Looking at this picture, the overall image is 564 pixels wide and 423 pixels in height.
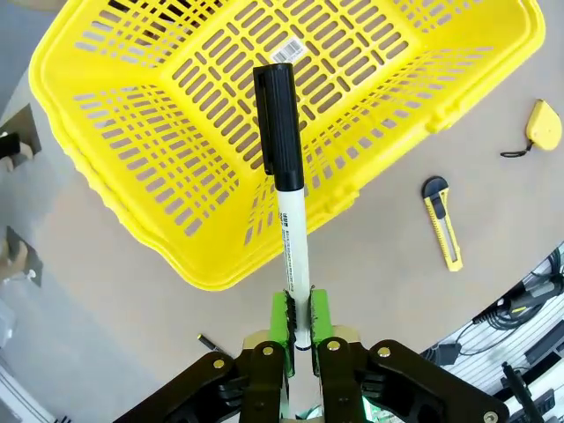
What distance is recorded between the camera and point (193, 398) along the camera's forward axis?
0.084 metres

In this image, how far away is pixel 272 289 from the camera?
45.2 centimetres

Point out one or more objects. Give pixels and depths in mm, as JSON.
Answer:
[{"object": "barcode sticker", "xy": [289, 52], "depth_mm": 337}, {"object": "slim white marker", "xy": [285, 189], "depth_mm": 121}]

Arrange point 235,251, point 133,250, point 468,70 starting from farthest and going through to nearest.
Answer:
point 133,250 → point 235,251 → point 468,70

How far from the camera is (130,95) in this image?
293 mm

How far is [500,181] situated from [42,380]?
3.636 metres

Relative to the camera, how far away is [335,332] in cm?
11.2

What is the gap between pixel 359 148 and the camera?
22.6 cm

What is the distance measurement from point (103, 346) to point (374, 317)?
206.0cm

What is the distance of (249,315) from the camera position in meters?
0.472

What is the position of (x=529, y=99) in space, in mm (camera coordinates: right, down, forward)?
(345, -160, 324)

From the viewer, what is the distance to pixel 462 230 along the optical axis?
39.6 centimetres

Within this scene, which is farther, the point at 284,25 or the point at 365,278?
the point at 365,278

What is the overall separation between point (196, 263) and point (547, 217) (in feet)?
1.655

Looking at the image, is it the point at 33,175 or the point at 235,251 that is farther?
the point at 33,175

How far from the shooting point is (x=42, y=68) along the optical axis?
190 mm

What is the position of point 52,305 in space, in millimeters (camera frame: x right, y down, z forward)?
(-1593, 636, 1756)

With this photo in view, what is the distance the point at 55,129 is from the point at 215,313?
36.2cm
